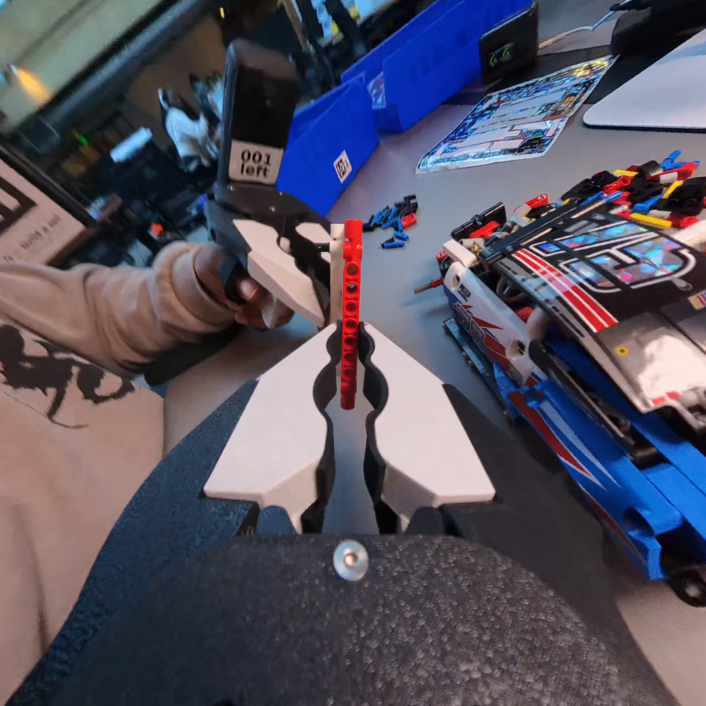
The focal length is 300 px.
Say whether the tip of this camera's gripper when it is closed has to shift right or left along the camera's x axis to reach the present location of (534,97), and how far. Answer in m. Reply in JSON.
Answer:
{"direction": "right", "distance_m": 0.228}

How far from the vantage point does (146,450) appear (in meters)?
0.29

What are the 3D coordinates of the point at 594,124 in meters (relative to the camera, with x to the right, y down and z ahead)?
(0.227, -0.215, 0.278)

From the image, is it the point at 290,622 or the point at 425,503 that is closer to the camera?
the point at 290,622

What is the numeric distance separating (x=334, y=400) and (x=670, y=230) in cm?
24.4

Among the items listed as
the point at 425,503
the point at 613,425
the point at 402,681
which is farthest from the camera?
the point at 613,425

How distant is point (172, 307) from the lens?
30.8 centimetres

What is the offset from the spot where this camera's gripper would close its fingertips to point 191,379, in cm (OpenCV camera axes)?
(-20.1, 4.7, 21.4)

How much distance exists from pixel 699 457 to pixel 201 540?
0.13m

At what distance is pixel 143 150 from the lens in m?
2.39

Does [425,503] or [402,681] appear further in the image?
[425,503]

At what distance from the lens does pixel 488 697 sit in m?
0.04

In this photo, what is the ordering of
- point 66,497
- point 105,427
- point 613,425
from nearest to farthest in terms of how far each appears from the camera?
point 613,425 < point 66,497 < point 105,427

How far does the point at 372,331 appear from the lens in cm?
12.4

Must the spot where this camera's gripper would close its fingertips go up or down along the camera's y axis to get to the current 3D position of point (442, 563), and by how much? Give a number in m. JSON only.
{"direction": "down", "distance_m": 0.049}

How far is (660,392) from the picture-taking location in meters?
0.09

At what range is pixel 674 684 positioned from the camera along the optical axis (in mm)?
92

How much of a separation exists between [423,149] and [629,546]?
51.2 cm

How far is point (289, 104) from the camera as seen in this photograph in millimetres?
201

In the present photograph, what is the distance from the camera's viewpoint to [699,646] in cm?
9.4

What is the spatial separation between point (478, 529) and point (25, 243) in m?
0.89

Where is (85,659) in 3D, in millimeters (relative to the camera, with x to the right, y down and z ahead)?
(-37, 42, 41)

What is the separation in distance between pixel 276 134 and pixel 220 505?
0.810 ft

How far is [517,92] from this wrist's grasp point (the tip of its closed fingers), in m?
0.48

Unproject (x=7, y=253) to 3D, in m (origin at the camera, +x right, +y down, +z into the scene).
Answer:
(-0.666, -0.191, 0.571)

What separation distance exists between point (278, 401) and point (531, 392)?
104 millimetres

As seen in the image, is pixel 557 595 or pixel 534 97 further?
pixel 534 97
